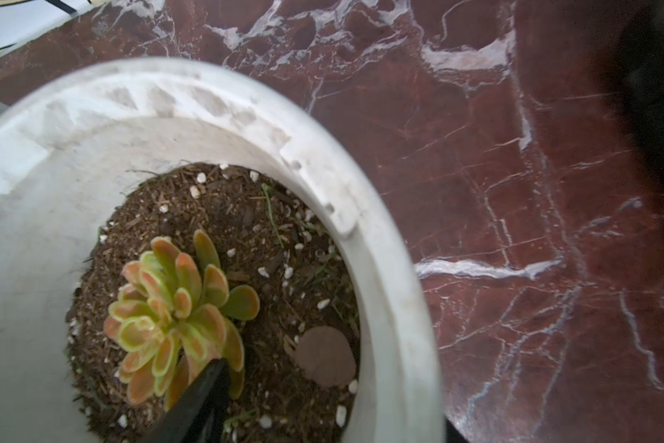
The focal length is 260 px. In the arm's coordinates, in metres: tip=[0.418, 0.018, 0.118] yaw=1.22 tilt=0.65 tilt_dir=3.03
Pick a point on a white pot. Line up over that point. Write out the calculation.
White pot: pixel (41, 178)
Where the gripper would land: (326, 320)
Offset right in the image ≈ -0.101 m
Offset up in the image ≈ 0.067 m
Image right, in the arm's axes = (cos(yaw), sin(yaw)) = (cos(1.22), sin(1.22)) = (0.344, 0.939)
Image up, in the arm's axes = (-sin(yaw), cos(yaw)) = (-0.939, 0.344)
Move = offset right × image right + offset up × image up = -0.101 × (0.344, 0.939) + 0.067 × (-0.939, 0.344) = (-0.098, -0.072) m
New position = tip + move = (0.418, 0.018) + (-0.098, -0.072) = (0.320, -0.054) m
Length of the move = √((-0.098)² + (-0.072)²) = 0.122 m
Lined up before moving (within 0.02 m)? 0.122 ≥ 0.02, so no
